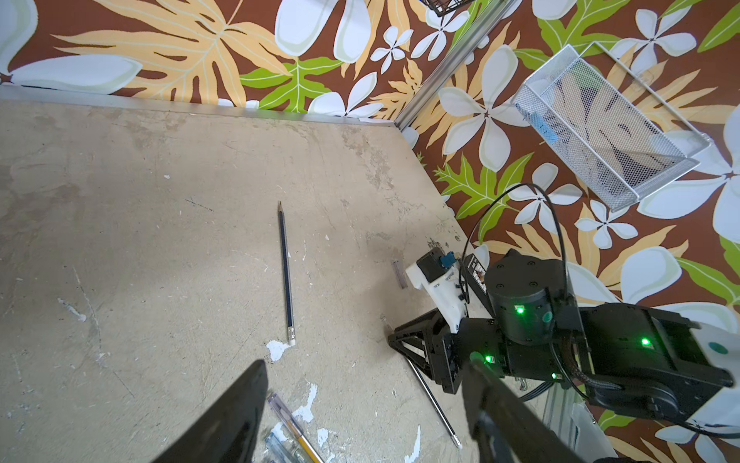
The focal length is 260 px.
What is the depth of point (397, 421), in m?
0.334
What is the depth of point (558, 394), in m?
0.591
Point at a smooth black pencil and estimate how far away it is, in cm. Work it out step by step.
Location: (281, 216)
Edges: (280, 201), (292, 345)
Span in pixels = √((292 − 280)² + (345 − 201)²) = 144 px
Physical span ≈ 18.6 cm
Distance from the camera = focal length × physical span / span in pixels = 260 × 18.6 / 144 = 33.6 cm
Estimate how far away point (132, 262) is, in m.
0.251
